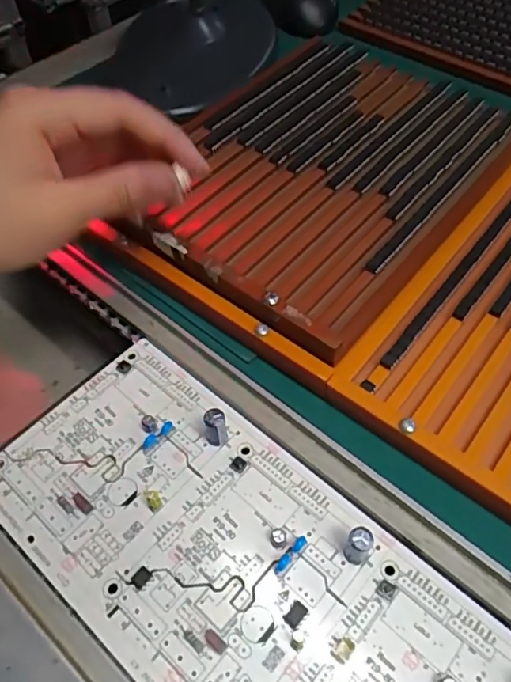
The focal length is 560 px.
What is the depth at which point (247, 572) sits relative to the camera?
24.1cm

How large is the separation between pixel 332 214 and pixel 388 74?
157mm

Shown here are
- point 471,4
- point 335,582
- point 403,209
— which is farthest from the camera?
point 471,4

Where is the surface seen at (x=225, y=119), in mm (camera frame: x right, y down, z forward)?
(-19, -145, 365)

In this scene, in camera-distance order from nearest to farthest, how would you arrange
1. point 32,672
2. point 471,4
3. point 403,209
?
point 32,672 < point 403,209 < point 471,4

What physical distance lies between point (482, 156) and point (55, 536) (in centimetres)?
32.1

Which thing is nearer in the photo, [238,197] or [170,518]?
[170,518]

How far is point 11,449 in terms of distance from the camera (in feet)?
0.906

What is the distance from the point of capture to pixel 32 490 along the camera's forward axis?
0.264 meters

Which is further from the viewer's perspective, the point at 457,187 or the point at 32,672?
the point at 457,187

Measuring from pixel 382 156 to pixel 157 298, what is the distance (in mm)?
161

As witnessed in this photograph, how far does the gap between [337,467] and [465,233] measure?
161mm

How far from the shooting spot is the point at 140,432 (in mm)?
280

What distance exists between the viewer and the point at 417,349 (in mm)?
278

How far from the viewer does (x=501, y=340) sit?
11.10 inches

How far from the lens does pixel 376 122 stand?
0.360 m

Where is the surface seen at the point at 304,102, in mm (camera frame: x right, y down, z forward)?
(33, -162, 377)

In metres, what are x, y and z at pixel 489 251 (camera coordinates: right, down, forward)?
(0.133, -0.051, 0.314)

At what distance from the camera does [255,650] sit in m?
0.224

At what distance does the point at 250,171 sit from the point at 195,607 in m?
0.242

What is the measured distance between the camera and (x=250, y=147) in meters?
0.353
